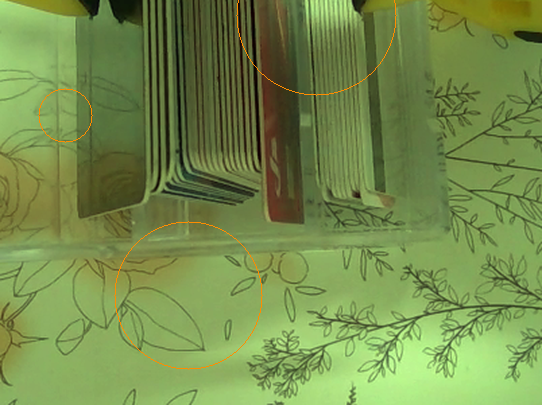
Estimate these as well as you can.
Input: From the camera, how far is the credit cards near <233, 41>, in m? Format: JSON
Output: {"estimate_m": 0.089}
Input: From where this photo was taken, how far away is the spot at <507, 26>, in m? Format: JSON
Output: {"estimate_m": 0.155}
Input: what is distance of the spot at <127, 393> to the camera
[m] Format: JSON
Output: {"estimate_m": 0.141}
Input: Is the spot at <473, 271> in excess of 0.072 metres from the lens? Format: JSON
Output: {"estimate": true}
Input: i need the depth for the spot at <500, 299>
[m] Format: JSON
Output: {"estimate_m": 0.170}
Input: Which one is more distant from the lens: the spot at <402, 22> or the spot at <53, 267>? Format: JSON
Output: {"estimate": "spot at <402, 22>"}
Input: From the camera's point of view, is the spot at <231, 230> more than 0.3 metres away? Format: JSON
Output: {"estimate": false}
